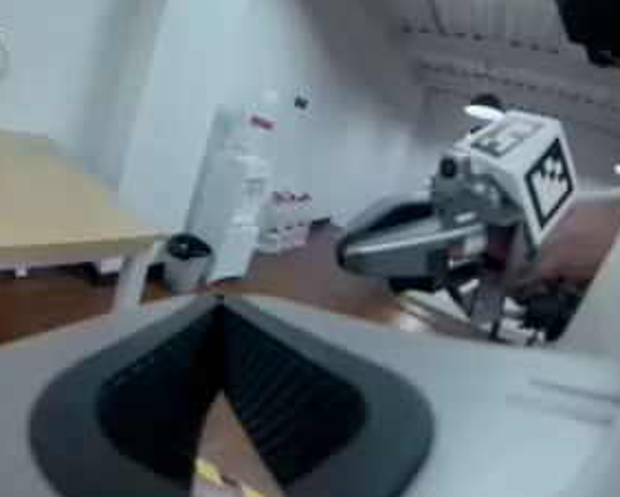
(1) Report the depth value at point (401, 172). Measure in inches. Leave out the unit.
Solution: 228.0
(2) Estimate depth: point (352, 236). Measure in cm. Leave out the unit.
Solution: 27.2
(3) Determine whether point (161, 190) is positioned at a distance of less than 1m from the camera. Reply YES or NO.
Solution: NO.
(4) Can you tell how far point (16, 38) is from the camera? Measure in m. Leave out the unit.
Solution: 0.741
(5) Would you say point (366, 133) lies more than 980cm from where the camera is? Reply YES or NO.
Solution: NO.
